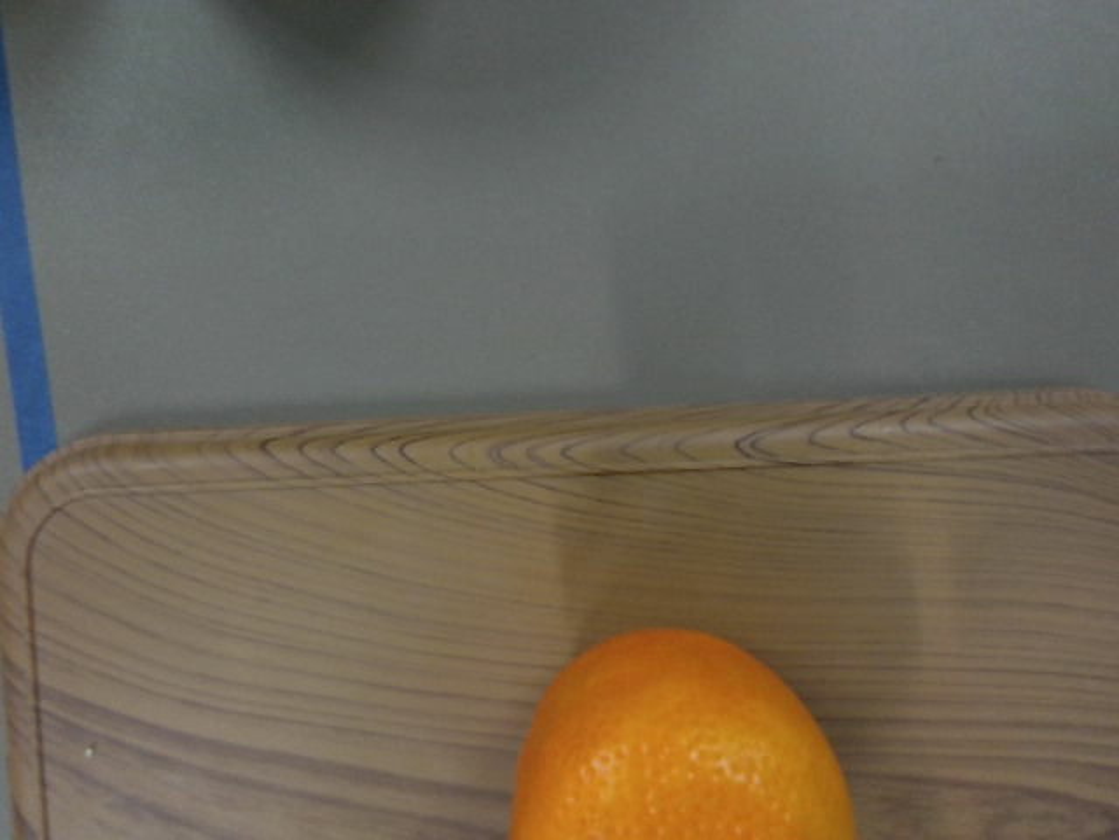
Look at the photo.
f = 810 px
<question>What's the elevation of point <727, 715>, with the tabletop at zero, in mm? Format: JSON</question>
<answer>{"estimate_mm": 54}</answer>
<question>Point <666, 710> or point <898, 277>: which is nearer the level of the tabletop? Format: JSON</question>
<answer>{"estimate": "point <898, 277>"}</answer>
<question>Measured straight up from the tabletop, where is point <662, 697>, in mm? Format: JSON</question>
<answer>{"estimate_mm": 51}</answer>
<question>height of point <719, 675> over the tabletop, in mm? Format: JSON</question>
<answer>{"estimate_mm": 46}</answer>
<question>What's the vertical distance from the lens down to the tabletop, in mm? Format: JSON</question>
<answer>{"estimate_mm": 208}</answer>
